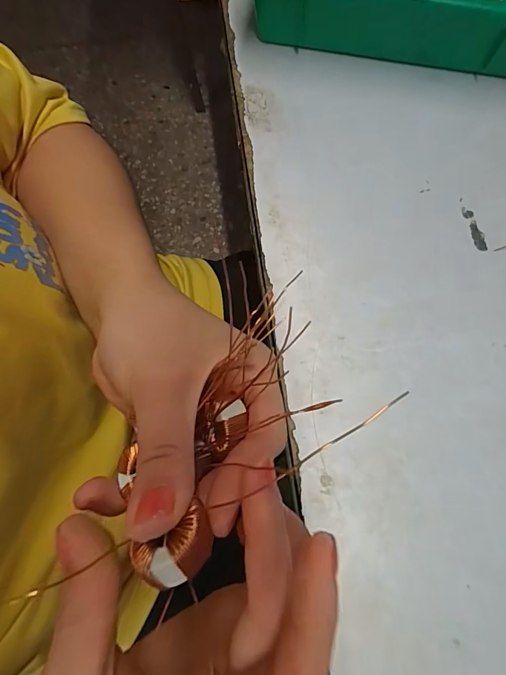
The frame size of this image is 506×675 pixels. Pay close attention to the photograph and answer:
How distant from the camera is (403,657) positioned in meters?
0.20

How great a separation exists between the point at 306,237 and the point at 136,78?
1.23 metres

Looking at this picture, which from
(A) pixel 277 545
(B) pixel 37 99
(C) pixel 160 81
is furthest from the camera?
(C) pixel 160 81

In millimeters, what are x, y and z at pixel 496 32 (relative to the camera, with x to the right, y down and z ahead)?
(169, -211, 199)

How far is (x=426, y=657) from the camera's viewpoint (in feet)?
0.66

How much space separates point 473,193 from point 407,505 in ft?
0.68

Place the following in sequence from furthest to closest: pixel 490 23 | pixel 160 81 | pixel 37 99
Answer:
pixel 160 81 → pixel 37 99 → pixel 490 23

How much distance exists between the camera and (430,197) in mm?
235

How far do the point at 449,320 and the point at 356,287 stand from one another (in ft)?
0.20

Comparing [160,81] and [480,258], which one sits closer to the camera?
[480,258]

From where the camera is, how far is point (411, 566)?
0.671 ft

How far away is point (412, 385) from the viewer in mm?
219

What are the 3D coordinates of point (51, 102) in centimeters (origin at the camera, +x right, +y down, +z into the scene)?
(-14.2, -17.2, 25.1)

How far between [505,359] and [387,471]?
0.328ft

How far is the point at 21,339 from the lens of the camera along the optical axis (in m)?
0.20

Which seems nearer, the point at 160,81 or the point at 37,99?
the point at 37,99

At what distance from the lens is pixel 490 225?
8.97 inches

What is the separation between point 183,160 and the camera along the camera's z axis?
105.8cm

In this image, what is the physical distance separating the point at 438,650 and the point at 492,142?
0.31 m

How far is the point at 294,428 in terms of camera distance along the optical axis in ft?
0.72

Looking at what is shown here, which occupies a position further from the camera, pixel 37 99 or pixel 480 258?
pixel 37 99

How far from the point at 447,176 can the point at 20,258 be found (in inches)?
10.78

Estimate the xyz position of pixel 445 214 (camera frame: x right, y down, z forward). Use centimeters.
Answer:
(13.9, -9.0, 23.4)
